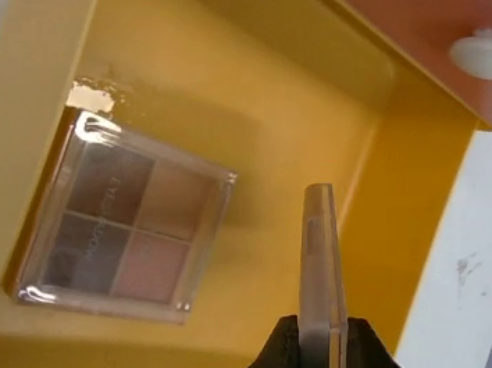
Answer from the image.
> Sweeping right in the camera image, does the gripper travel away from or toward the white knob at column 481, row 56?
(1) away from
(2) toward
2
> If this image were displayed mirrored, would the square palette show up on the left or right half?
(1) left
(2) right
2
> Sliding the white knob straight sideways out of the frame, which way is the shorter trip, left or right?
(1) right
(2) left
1
> If y coordinates were measured upward from the bottom edge of the photo, which of the white knob or the square palette would have the larger y?
(1) the square palette
(2) the white knob
2
> In pixel coordinates where y counts downward from the top row, which of the white knob or the square palette has the larger y value?
(1) the white knob
(2) the square palette
2
> Would it be wrong to say the square palette is in the left half of the picture?
(1) yes
(2) no
2
